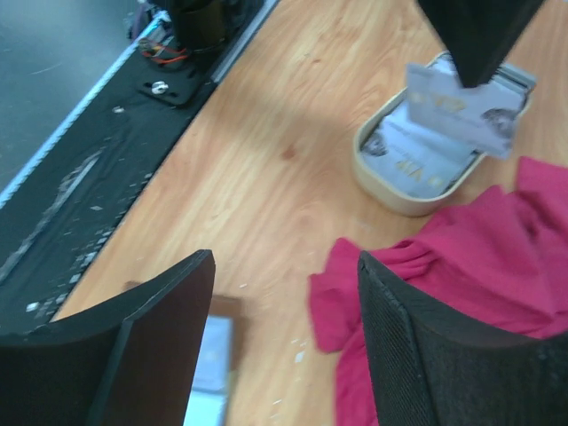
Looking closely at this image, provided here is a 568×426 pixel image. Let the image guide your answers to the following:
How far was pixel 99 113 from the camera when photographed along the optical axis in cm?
43.0

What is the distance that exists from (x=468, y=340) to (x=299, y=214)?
0.31 metres

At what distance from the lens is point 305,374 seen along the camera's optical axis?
312 millimetres

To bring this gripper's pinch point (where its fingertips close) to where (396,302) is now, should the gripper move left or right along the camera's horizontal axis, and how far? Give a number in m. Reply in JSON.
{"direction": "right", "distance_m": 0.028}

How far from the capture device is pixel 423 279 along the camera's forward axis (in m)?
0.29

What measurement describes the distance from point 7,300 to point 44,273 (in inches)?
1.48

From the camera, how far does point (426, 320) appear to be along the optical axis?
0.262 feet

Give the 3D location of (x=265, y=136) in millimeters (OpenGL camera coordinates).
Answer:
(-19, 82, -409)

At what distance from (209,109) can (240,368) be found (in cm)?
27.2

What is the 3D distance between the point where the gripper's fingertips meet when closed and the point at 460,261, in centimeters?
17.4

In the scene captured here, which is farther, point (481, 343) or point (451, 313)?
point (451, 313)

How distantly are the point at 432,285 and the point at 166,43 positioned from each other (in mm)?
405

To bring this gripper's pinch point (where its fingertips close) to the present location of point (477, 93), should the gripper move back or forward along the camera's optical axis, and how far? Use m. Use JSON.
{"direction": "forward", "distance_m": 0.092}

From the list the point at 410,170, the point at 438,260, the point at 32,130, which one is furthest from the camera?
the point at 32,130

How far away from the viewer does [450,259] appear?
0.878 feet

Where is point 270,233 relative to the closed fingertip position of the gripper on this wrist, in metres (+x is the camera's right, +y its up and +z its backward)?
(-0.012, -0.001, -0.215)

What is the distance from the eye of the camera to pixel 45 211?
1.265 ft

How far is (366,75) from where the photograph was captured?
0.43 meters

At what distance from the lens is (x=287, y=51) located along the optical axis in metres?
0.46

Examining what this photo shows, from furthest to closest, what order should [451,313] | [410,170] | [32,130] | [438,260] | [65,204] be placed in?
[32,130]
[65,204]
[410,170]
[438,260]
[451,313]

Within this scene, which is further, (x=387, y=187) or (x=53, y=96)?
(x=53, y=96)

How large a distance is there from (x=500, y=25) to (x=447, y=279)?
17.4cm

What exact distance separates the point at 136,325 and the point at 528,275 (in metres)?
0.27

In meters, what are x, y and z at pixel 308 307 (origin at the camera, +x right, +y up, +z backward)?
(0.022, -0.082, -0.331)

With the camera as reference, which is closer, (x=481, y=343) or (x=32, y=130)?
(x=481, y=343)

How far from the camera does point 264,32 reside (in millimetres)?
470

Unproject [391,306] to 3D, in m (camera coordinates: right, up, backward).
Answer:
(0.026, -0.022, -0.091)
